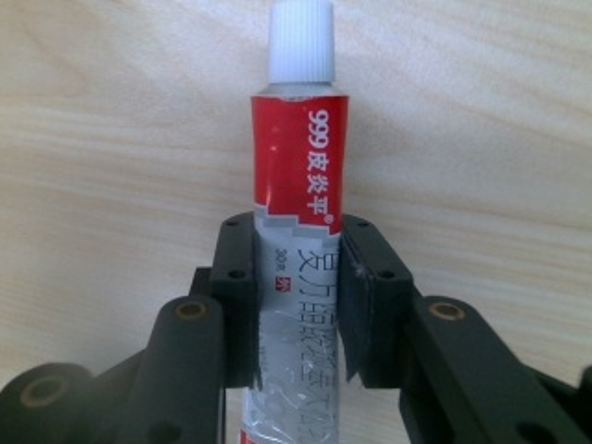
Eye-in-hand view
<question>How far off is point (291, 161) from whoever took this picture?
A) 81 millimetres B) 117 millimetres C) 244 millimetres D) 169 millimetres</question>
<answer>A) 81 millimetres</answer>
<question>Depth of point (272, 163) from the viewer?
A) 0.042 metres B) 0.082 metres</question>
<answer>B) 0.082 metres</answer>
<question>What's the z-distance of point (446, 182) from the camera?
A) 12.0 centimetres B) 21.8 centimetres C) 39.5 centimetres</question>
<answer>A) 12.0 centimetres</answer>
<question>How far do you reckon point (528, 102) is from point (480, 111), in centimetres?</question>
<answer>1.2 centimetres</answer>
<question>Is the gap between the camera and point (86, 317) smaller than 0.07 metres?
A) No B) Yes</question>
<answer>A) No</answer>
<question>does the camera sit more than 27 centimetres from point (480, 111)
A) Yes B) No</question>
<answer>B) No</answer>
